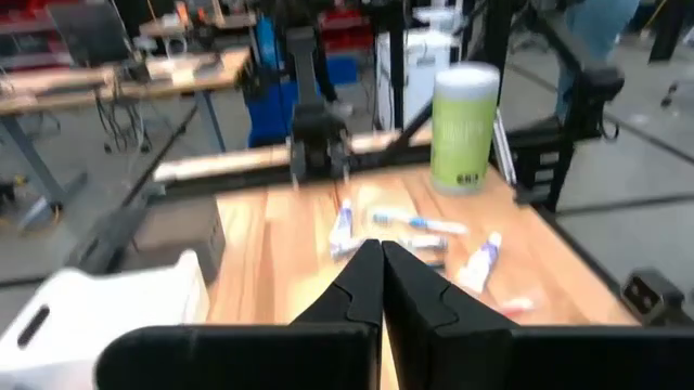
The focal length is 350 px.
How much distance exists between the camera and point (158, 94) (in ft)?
5.743

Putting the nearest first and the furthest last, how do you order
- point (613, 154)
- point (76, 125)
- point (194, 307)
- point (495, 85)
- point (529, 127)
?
point (194, 307)
point (495, 85)
point (529, 127)
point (613, 154)
point (76, 125)

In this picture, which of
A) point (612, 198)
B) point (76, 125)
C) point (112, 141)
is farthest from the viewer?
point (76, 125)

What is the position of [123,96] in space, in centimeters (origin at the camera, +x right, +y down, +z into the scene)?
(-114.8, -51.2, 175.9)

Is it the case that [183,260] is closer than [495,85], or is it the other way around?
[183,260]

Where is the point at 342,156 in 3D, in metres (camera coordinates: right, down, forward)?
(-0.016, -0.088, 0.747)

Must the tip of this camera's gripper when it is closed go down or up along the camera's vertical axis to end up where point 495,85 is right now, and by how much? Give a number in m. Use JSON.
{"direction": "up", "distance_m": 0.200}

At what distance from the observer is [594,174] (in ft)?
7.157

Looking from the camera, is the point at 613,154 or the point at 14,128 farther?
the point at 613,154

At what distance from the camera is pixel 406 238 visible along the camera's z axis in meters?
0.576

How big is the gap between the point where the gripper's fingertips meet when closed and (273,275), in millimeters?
457

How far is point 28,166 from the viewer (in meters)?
2.215

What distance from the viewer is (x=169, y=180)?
0.786 meters

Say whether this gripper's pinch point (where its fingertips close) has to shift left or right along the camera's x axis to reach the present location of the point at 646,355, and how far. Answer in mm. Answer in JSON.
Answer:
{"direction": "right", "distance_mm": 19}

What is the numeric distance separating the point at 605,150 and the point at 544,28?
2056 mm

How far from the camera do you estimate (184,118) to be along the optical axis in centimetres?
339.4

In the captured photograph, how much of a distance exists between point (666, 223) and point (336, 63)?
3.025 metres

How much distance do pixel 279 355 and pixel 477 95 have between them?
0.589 metres

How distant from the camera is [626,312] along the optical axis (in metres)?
0.429

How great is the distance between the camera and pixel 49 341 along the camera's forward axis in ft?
1.410

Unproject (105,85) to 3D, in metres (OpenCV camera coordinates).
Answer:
(-1.268, -0.588, 1.804)

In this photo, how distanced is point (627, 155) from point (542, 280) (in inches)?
97.63

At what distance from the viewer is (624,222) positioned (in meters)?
1.807

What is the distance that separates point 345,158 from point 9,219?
2.682 m

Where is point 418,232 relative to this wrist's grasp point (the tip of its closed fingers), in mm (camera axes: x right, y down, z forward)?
(104, 38, 478)

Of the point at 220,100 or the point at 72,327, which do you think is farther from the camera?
the point at 220,100

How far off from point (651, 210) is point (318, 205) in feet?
6.725
